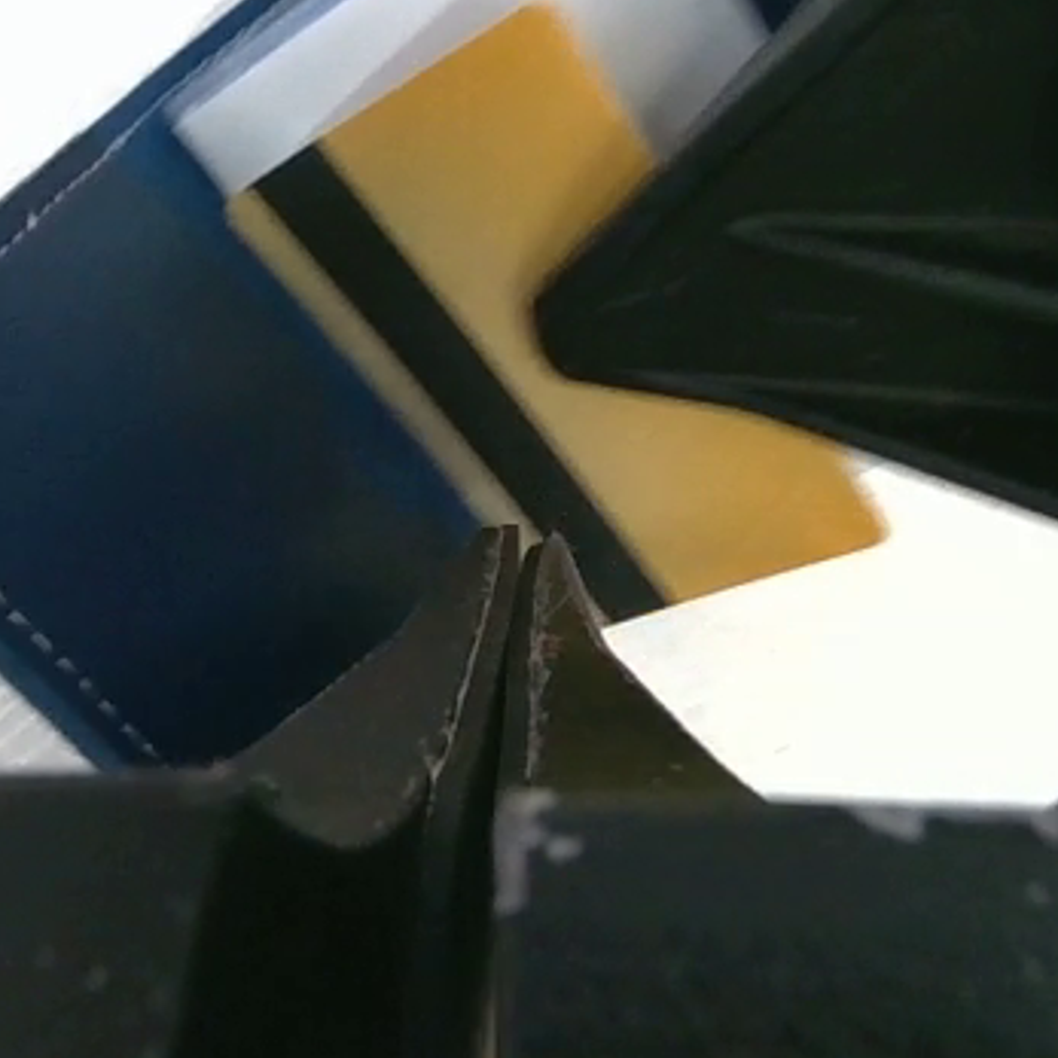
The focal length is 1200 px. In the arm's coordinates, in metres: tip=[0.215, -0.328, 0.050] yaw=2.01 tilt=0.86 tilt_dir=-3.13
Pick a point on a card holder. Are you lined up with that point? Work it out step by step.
Card holder: at (96, 437)
Where the gripper would land if lowered straight down: (444, 522)
Error right in the picture: about -0.047 m
Error up in the picture: about 0.015 m
Picture right, in the arm's axes = (cos(yaw), sin(yaw)) = (cos(2.01), sin(2.01)) = (-0.425, 0.905)
Picture up, in the arm's axes = (-sin(yaw), cos(yaw)) = (-0.905, -0.425)
Move = error right * picture right + error up * picture up = -0.047 * (-0.425, 0.905) + 0.015 * (-0.905, -0.425) = (0.006, -0.049) m
New position = tip + move = (0.215, -0.328) + (0.006, -0.049) = (0.221, -0.377) m
Distance to move = sqrt(0.006^2 + (-0.049)^2) = 0.049 m
Lined up (within 0.02 m)? 0.049 >= 0.02, so no
